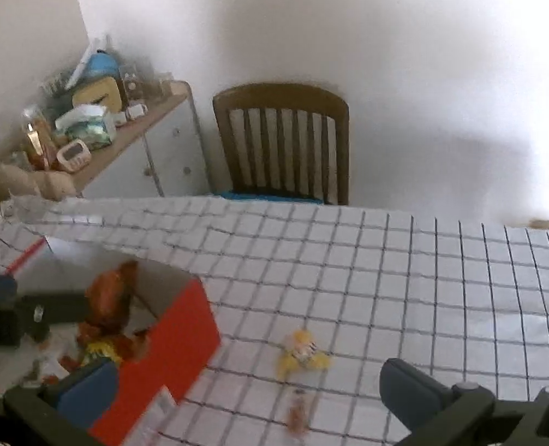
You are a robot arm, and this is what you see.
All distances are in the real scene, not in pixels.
How far does pixel (415, 189) sit from pixel (10, 92)?
Answer: 120.1 cm
what is distance of pixel (10, 92) to the camera
Answer: 81.4 cm
Q: distance between pixel (119, 228) and pixel (205, 128)?
Answer: 72.1 cm
How far does the camera sit from pixel (119, 228)?
Answer: 66.7 cm
